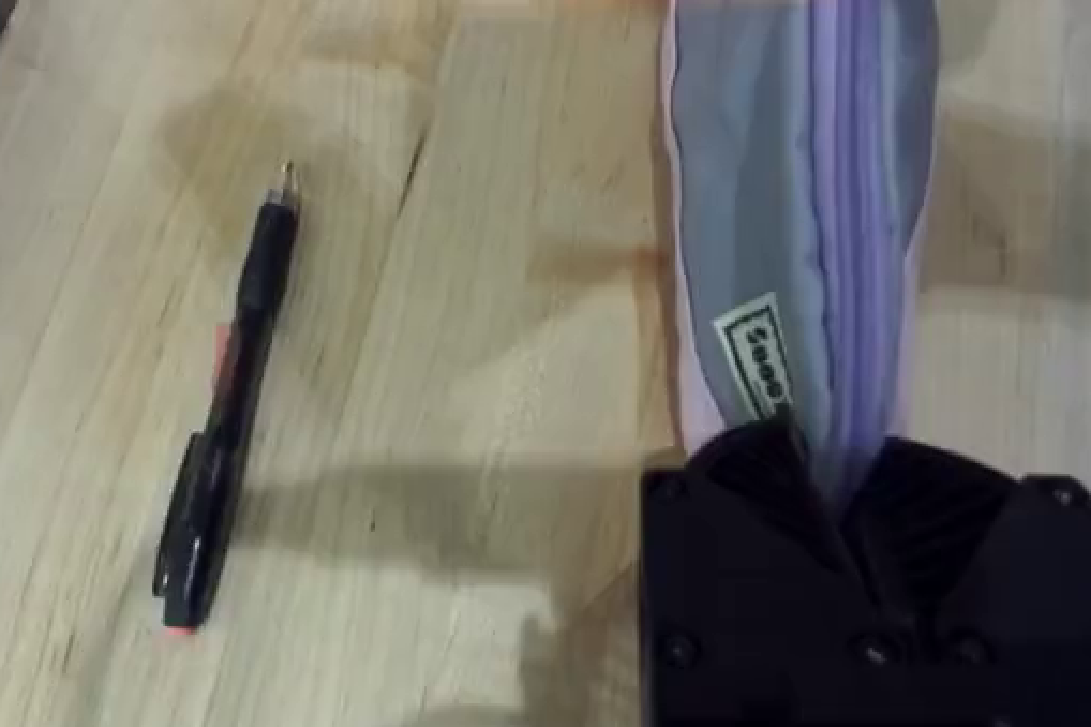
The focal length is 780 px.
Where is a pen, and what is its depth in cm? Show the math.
Pixel: (228, 397)
Edges: (173, 626), (288, 164)
Apparent size = sqrt((288 - 173)**2 + (626 - 164)**2) = 476 px
True size ~ 14.6 cm
Depth = focal length * true size / apparent size = 780 * 14.6 / 476 = 23.9 cm
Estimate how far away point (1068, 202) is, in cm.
29.4
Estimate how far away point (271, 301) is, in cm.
24.1
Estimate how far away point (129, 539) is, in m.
0.225
